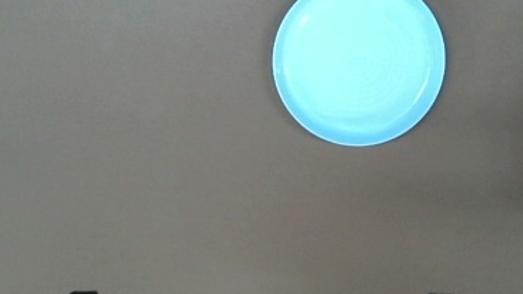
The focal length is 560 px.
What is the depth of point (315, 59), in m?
0.610
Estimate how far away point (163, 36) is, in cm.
62.6
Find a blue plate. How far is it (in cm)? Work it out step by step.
Pixel: (357, 44)
Edges: (273, 59), (445, 59)
Apparent size = 445 - 273 = 172 px
Actual size ≈ 18.6 cm
Distance from the camera = focal length × actual size / apparent size = 560 × 18.6 / 172 = 60.6 cm
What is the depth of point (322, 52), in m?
0.608
